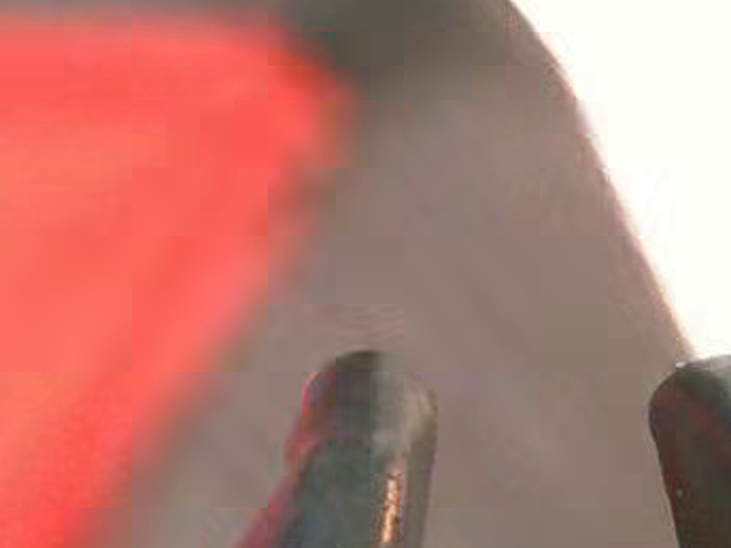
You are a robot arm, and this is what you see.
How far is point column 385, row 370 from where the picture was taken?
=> 9.3 centimeters
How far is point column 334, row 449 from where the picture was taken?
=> 7.5 centimeters
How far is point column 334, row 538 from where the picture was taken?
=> 6.3 centimeters
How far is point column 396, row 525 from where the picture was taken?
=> 6.7 centimeters
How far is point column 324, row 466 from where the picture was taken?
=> 7.2 centimeters
